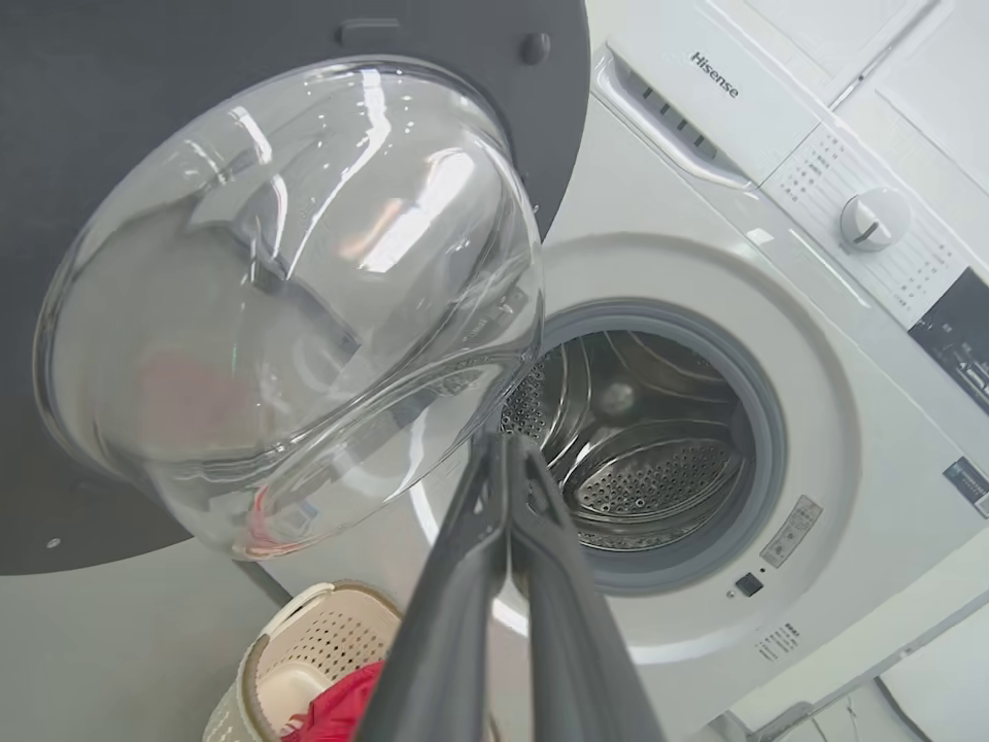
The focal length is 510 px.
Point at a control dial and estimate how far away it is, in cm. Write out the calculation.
Pixel: (878, 212)
Opposite edges: (841, 219), (911, 219)
Span in the image = 911 - 841 = 70 px
Actual span ~ 5.4 cm
Depth = focal length * actual span / span in the image = 510 * 5.4 / 70 = 39.3 cm
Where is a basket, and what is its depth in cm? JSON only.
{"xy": [328, 635], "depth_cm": 57.2}
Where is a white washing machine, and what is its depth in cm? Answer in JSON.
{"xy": [745, 243], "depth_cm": 44.5}
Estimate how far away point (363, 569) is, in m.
0.591
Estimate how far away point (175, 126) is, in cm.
14.9
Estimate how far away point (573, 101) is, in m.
0.274
